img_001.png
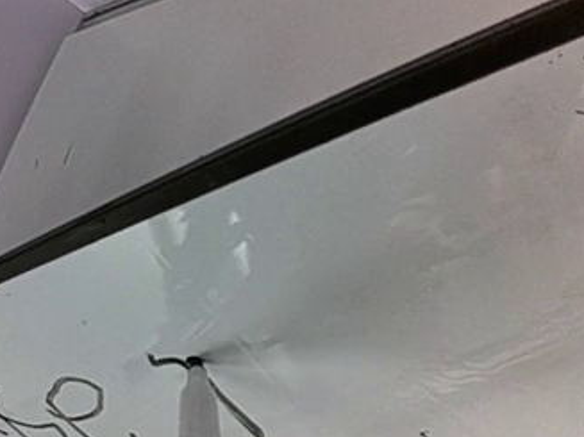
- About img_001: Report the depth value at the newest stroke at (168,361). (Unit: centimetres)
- 14.7 cm
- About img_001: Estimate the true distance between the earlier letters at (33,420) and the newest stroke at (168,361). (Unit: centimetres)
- 7.8 cm
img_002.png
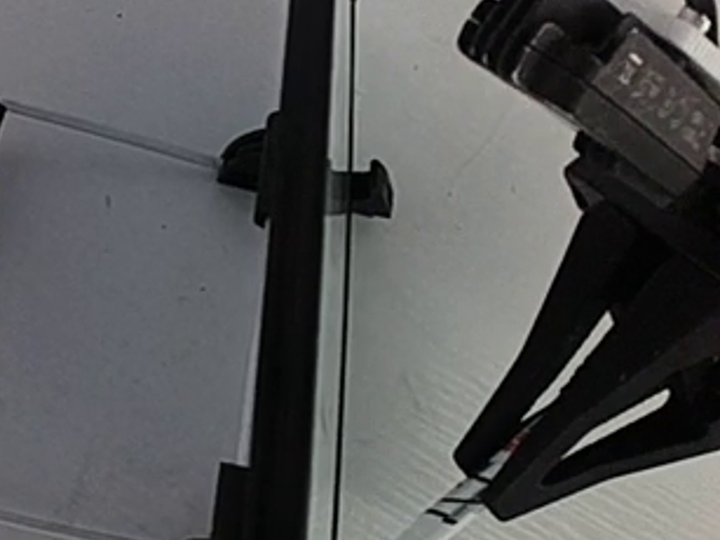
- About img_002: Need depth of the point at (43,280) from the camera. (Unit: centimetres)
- 27.8 cm
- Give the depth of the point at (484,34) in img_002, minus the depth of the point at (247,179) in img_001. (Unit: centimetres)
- 3.6 cm
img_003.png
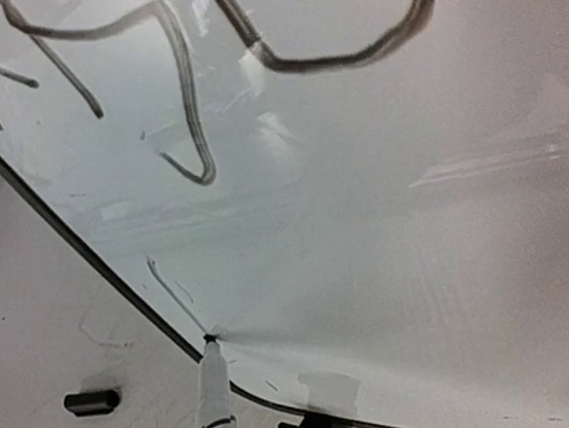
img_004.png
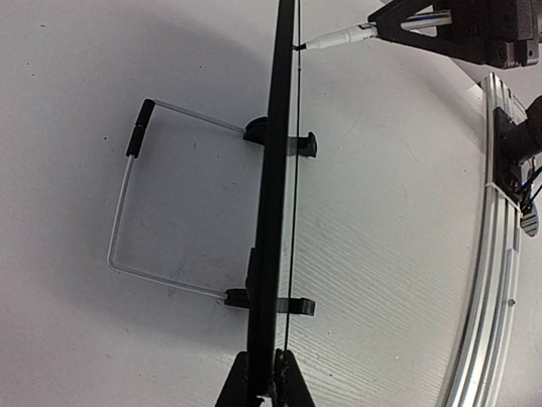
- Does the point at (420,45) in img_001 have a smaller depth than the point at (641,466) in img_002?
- no
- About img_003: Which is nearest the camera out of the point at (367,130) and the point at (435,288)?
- the point at (367,130)
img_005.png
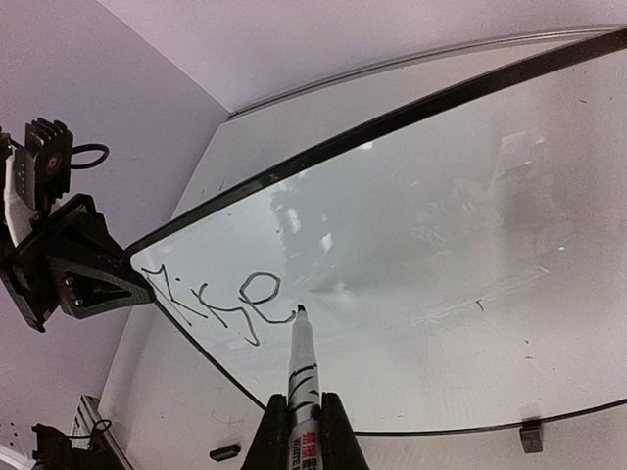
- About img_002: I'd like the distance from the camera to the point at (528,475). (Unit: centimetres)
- 19.1 cm
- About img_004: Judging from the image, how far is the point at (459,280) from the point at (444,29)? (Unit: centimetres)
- 30.3 cm
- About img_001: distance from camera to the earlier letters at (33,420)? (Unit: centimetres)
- 18.9 cm
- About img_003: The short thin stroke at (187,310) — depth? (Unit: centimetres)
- 13.4 cm
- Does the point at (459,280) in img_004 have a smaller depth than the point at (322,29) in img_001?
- yes
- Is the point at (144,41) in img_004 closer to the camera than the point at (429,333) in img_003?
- no
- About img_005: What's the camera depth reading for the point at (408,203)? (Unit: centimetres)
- 11.5 cm
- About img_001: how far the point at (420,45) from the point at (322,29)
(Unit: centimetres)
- 9.3 cm
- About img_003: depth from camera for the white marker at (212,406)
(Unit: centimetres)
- 10.7 cm
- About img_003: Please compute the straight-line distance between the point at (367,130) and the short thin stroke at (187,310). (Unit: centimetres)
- 9.0 cm
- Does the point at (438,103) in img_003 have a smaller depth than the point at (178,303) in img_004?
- yes
